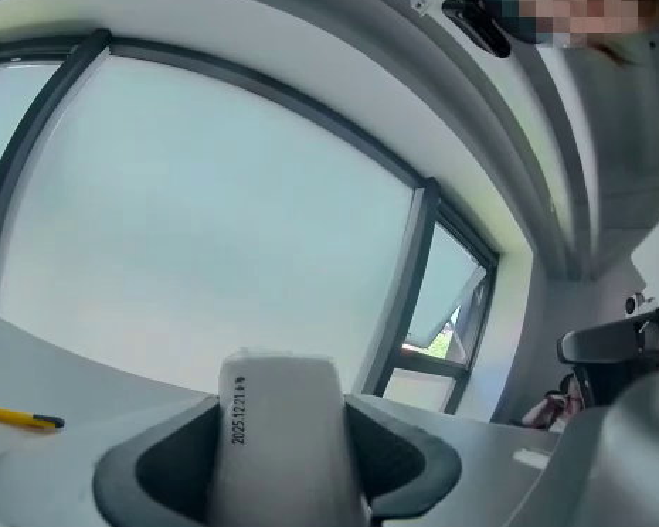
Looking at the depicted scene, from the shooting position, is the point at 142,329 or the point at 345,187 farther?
the point at 345,187

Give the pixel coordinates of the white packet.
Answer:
(281, 503)

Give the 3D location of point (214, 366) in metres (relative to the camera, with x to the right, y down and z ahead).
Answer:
(-0.396, 0.361, 0.624)

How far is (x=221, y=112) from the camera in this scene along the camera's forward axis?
2.212 ft

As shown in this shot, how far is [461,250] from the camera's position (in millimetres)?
1485

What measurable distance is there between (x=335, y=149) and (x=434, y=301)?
115.3 centimetres

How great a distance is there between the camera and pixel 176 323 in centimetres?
56.9

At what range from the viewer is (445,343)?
1.554m

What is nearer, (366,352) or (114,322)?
(114,322)

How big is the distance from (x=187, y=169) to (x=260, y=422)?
31.56 inches

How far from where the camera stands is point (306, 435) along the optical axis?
0.079 metres

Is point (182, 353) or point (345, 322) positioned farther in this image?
point (345, 322)

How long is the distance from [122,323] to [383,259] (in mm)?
1085

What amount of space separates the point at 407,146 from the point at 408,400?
1307 mm

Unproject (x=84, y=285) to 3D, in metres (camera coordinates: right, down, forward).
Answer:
(-0.776, 0.040, 0.410)

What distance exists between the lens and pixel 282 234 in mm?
777

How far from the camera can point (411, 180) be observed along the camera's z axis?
1071 millimetres

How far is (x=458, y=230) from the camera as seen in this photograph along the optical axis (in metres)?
1.222
